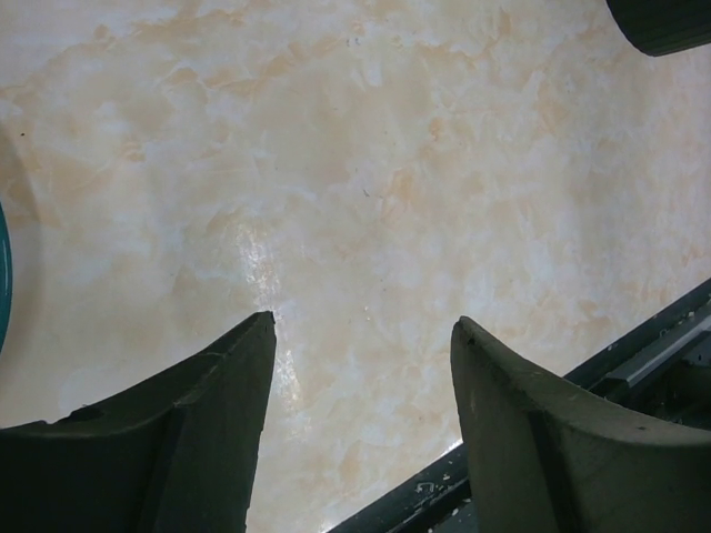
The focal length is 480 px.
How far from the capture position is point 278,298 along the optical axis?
25.0 cm

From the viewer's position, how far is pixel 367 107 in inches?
11.08

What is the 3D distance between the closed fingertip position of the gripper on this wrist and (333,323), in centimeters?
12.1

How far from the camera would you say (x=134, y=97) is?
0.697ft

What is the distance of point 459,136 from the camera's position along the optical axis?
0.32 m

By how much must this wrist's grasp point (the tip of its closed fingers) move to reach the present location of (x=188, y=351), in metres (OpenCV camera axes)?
(-0.079, 0.020, 0.076)

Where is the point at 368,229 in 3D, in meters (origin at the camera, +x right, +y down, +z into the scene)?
(0.007, -0.022, 0.282)

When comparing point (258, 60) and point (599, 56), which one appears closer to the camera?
point (258, 60)

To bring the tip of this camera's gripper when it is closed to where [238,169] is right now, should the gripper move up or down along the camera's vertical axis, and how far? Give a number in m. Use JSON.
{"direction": "up", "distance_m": 0.068}

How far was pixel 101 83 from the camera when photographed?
0.673 feet

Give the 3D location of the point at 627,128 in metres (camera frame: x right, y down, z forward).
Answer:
(0.254, -0.129, 0.444)

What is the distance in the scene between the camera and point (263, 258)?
24.6 centimetres

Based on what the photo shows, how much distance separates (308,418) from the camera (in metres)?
0.26

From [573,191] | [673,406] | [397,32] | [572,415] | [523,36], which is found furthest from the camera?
[673,406]

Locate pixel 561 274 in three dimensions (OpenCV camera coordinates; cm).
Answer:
(16.6, 0.7, 38.6)

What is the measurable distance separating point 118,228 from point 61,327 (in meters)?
0.05

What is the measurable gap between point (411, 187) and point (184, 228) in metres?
0.14

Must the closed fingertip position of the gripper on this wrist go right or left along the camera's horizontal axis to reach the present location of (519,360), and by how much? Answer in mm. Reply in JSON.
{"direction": "right", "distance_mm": 35}

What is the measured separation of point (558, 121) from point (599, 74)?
0.08 metres

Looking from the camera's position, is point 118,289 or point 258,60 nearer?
point 118,289

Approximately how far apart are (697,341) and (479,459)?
0.52 meters

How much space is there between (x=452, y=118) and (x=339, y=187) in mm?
104

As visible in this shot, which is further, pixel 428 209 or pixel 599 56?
pixel 599 56

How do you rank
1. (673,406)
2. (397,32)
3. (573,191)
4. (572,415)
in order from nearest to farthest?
(572,415)
(397,32)
(573,191)
(673,406)

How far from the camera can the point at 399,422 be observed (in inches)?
11.56

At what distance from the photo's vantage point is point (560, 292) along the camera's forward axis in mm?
385

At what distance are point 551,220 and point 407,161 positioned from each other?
5.91 inches
